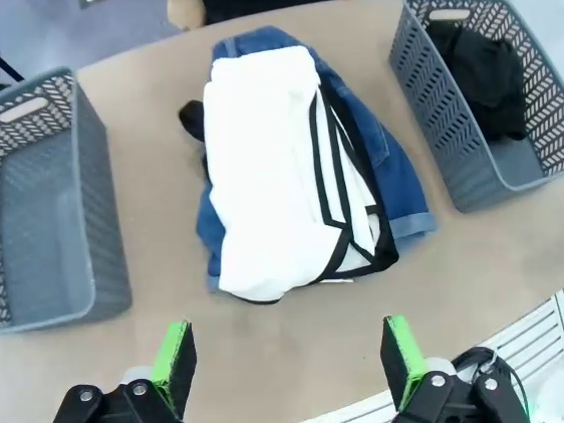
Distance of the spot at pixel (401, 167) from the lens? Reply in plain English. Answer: Around 0.446 metres.
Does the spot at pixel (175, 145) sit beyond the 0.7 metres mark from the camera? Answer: Nope
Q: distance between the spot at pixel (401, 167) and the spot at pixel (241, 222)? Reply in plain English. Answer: Around 0.223 metres, point to point.
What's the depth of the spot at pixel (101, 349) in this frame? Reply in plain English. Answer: The depth is 0.400 metres.
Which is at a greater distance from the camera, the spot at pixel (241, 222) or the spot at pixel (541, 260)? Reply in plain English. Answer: It's the spot at pixel (541, 260).
